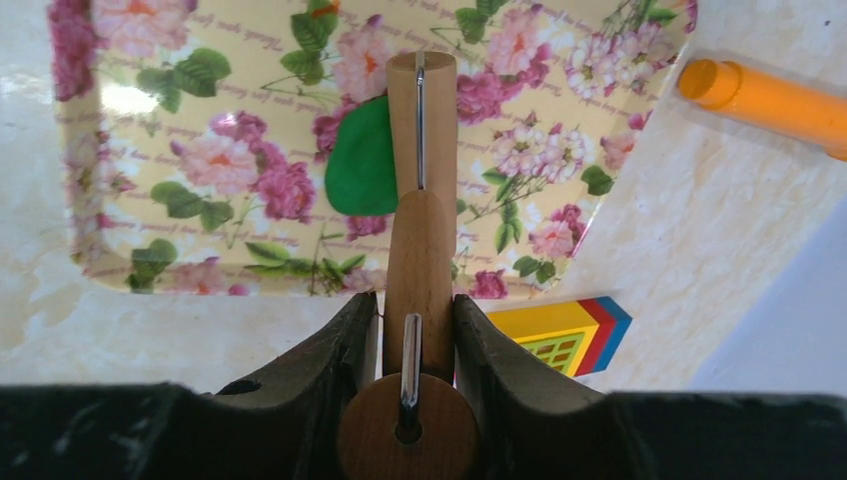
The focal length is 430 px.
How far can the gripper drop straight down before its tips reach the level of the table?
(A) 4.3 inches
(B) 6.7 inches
(A)

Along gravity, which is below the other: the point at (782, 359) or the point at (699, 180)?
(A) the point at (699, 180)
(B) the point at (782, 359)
(A)

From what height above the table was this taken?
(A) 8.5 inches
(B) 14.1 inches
(A)

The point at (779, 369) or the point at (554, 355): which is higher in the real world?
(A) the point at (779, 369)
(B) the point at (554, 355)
(A)

